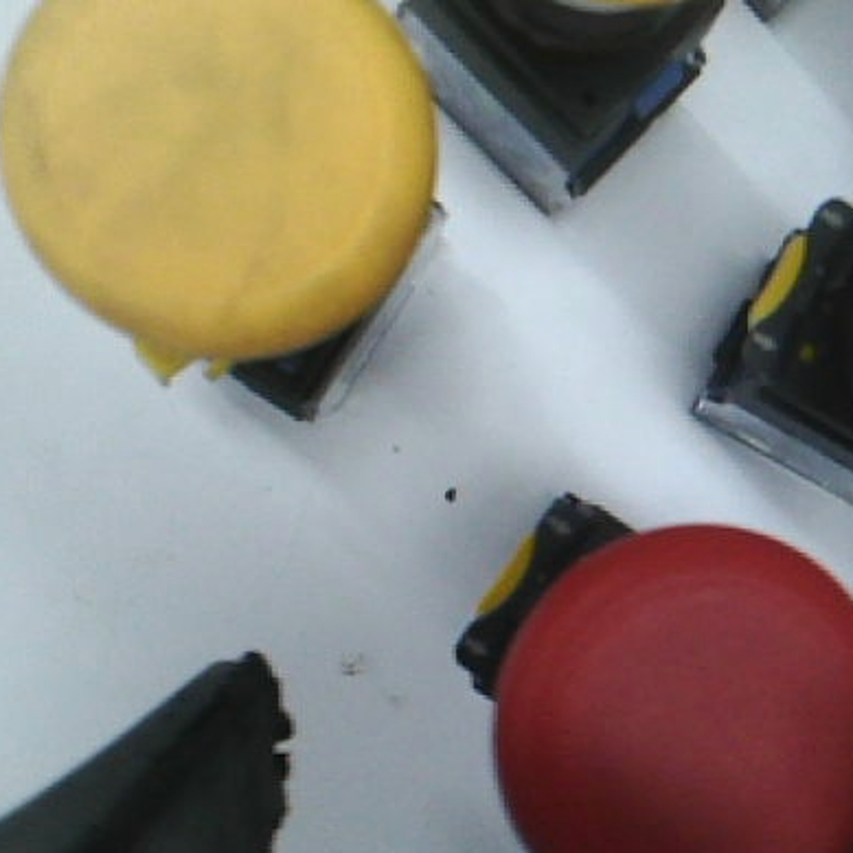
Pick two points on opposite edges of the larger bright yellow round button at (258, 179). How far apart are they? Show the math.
Physical size ≈ 3.7 cm
Opposite edges: (5, 179), (433, 179)
Apparent size = 433 - 5 = 428 px
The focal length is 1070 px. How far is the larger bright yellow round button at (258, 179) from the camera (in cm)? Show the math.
Distance = focal length * physical size / apparent size = 1070 * 3.7 / 428 = 9.2 cm
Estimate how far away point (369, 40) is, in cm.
9.6
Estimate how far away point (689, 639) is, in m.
0.099
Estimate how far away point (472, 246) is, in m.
0.173
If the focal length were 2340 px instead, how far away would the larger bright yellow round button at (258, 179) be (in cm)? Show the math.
Distance = focal length * physical size / apparent size = 2340 * 3.7 / 428 = 20.2 cm
